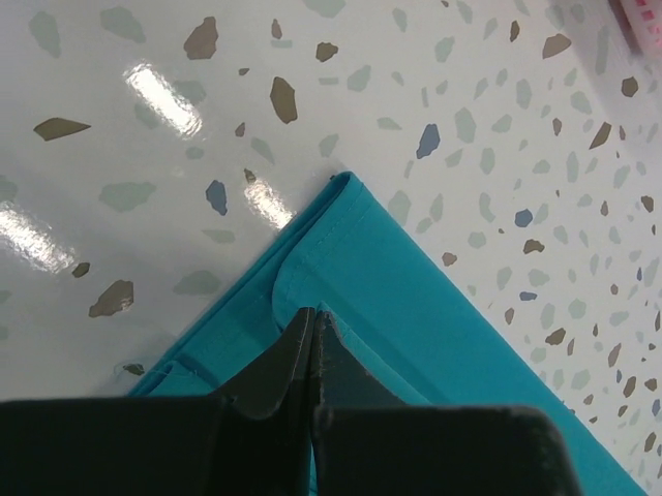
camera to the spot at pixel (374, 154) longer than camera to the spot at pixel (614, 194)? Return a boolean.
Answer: false
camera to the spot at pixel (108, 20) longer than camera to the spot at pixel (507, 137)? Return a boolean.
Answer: false
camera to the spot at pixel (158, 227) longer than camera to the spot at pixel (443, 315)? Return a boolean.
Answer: false
